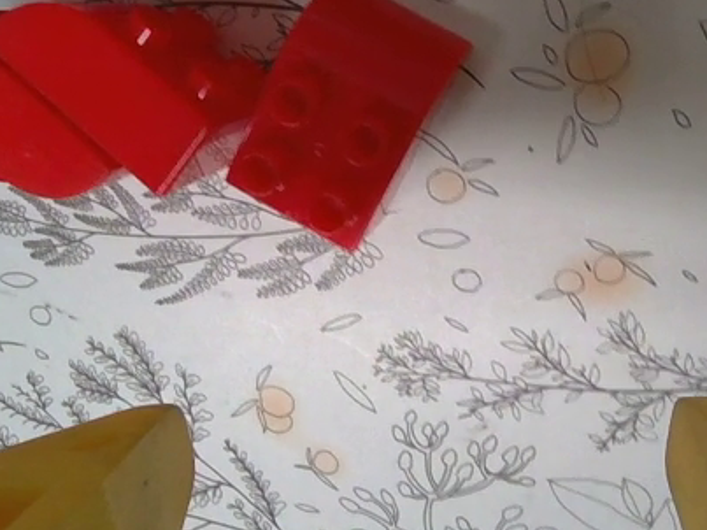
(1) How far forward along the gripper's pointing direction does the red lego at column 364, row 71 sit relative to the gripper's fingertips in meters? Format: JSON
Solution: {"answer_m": 0.060}
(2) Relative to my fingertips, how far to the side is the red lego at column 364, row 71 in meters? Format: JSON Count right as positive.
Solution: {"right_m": -0.012}
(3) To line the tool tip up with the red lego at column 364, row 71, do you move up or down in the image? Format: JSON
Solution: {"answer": "up"}
